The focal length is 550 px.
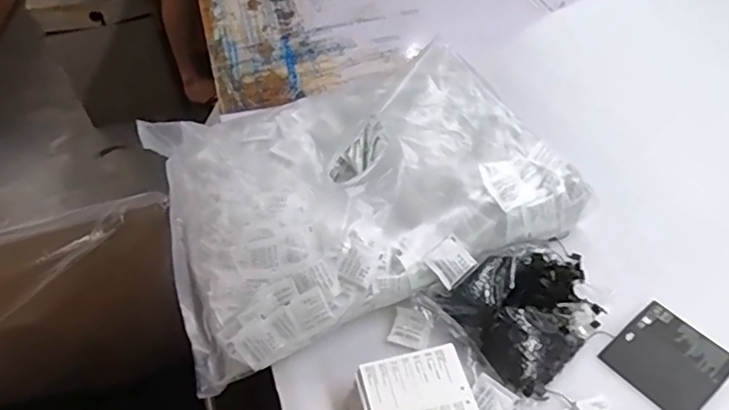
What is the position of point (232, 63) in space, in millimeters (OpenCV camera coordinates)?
(-228, -245, 953)

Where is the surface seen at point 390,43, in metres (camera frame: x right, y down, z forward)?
(0.044, -0.280, 0.963)

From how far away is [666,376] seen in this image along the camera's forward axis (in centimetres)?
53.2

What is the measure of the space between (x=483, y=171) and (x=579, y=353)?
211mm

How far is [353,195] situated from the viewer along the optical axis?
586 millimetres

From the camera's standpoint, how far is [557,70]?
85.7 centimetres

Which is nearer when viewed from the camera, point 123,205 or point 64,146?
point 123,205

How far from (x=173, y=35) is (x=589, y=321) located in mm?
1709

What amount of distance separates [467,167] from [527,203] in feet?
0.259

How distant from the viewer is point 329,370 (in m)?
0.549

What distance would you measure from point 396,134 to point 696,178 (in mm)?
477

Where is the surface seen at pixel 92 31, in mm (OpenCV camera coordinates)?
(-963, -615, 1927)

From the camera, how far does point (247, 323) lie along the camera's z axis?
543 mm

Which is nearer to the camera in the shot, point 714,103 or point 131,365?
point 714,103

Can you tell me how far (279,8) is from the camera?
3.590 feet

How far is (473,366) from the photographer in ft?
1.756

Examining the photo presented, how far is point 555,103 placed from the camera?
2.790 ft

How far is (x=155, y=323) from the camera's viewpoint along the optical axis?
1.059m

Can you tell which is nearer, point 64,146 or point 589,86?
point 589,86

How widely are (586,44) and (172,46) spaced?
1497mm

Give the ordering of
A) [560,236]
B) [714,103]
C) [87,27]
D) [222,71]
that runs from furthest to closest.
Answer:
[87,27], [222,71], [714,103], [560,236]

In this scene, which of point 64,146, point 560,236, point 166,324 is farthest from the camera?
point 64,146

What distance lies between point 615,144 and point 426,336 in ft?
1.515
